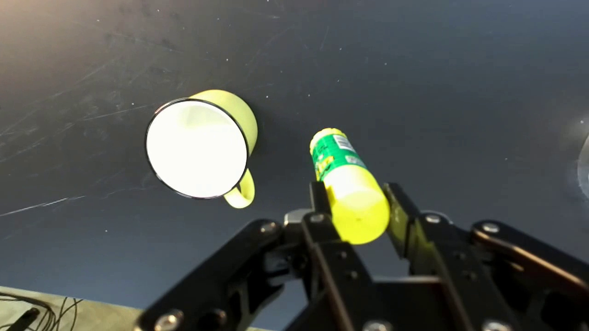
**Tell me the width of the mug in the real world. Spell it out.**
Ten centimetres

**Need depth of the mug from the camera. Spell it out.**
Thirty centimetres

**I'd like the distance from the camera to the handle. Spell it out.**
Forty centimetres

